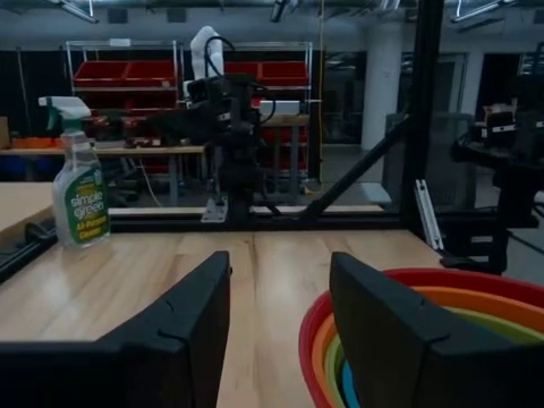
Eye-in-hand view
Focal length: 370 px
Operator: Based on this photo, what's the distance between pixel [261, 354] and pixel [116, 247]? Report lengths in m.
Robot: Approximately 0.394 m.
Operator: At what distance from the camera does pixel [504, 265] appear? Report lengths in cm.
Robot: I'd say 78.3 cm.
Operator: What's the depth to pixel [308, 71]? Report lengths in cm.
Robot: About 337.5 cm.
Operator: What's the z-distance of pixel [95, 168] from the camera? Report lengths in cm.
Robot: It's about 65.9 cm away.
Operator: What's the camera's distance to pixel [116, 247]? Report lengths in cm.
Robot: It's 66.2 cm away.
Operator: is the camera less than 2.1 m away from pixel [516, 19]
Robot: Nope.
